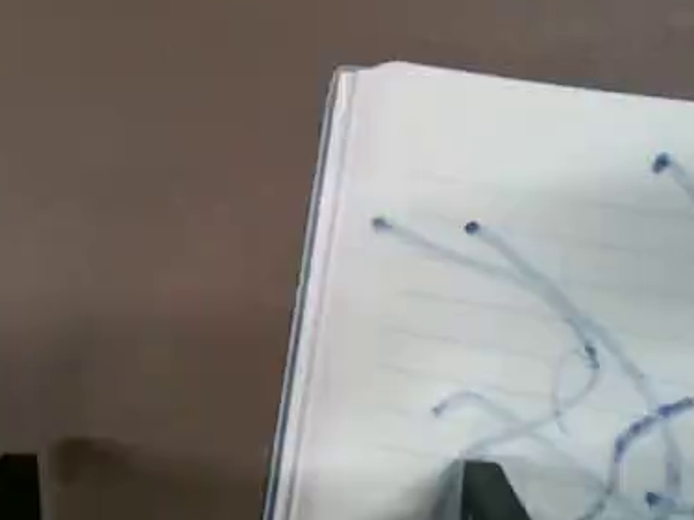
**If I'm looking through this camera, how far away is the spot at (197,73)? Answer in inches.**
Approximately 6.0 in

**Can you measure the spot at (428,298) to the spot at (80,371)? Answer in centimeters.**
Approximately 7.6 cm

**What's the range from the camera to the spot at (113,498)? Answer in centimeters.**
Approximately 15.4 cm

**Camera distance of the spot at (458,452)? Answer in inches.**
Approximately 5.9 in

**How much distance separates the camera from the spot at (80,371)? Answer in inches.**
Approximately 6.0 in

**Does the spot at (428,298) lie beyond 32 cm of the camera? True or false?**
False

